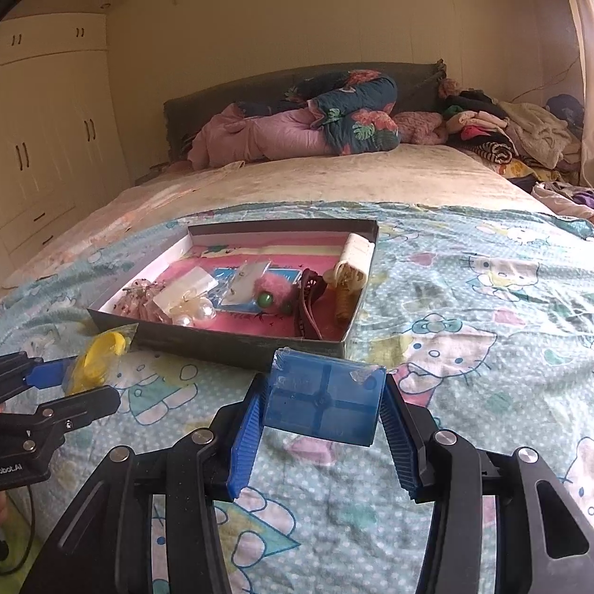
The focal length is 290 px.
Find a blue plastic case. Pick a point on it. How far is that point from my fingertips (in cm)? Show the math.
Where the fingertips would meet: at (325, 389), depth ≈ 12.9 cm
Blue plastic case: at (324, 401), depth ≈ 9.5 cm
Forward = object depth - fingertip depth = 9.5 - 12.9 = -3.4 cm
Right of the fingertips ≈ -0.1 cm
Down from the fingertips ≈ -0.5 cm
Total distance = √(forward² + right² + down²) = √((-3.4)² + (-0.1)² + (-0.5)²) = 3.4 cm
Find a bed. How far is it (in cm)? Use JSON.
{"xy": [539, 302], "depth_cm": 24.7}
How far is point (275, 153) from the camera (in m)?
1.159
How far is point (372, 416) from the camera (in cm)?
9.4
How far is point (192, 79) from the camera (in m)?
1.671
